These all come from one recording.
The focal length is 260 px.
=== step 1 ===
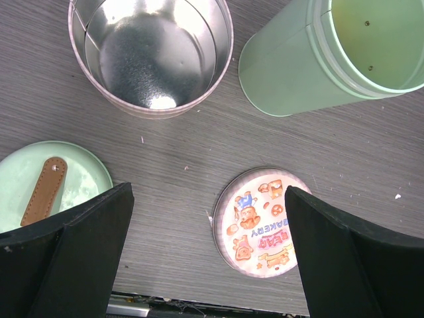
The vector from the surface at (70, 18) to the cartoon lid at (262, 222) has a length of 26.9 cm.
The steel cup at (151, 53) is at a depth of 27.3 cm.
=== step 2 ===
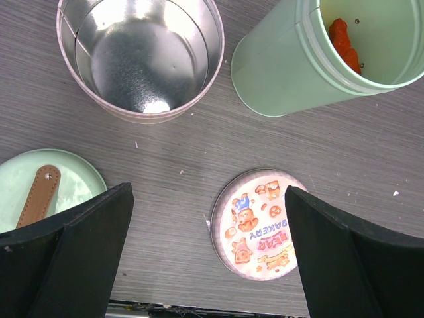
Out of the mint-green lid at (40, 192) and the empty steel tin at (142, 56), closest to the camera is the mint-green lid.
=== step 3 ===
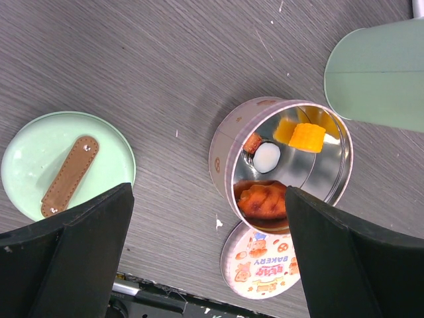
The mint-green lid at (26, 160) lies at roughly 20.8 cm from the camera.
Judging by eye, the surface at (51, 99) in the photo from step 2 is 25.3 cm from the camera.
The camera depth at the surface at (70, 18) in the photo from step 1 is 19.5 cm.
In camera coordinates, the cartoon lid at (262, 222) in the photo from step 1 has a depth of 30.5 cm.
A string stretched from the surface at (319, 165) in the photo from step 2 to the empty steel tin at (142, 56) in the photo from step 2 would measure 25.0 cm.
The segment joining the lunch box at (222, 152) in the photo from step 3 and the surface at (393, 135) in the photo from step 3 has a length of 27.2 cm.
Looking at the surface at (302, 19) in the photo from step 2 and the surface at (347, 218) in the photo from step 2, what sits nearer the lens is the surface at (347, 218) in the photo from step 2.
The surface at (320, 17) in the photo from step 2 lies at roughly 15.1 cm from the camera.
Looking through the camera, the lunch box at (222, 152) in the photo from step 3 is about 24.5 cm away.
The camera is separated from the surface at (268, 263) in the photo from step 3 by 33.6 cm.
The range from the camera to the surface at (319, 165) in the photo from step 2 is 33.6 cm.
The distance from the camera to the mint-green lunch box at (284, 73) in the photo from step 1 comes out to 21.3 cm.
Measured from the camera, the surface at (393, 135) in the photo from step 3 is 36.0 cm away.
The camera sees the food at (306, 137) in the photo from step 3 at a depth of 27.3 cm.
